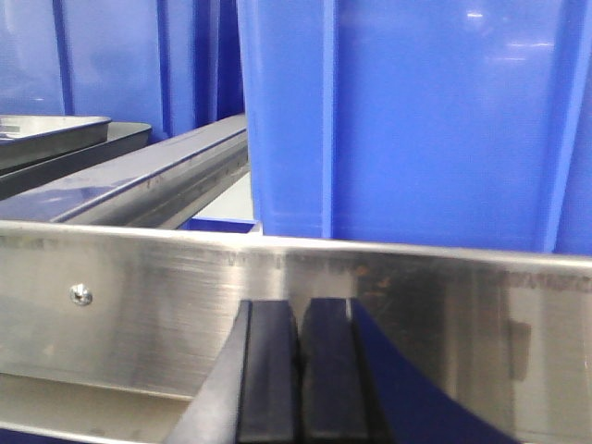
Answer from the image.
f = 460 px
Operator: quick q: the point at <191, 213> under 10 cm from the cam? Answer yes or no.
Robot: no
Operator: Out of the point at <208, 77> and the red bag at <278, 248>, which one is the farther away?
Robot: not in the image
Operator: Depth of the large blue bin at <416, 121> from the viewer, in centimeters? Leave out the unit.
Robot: 17.3
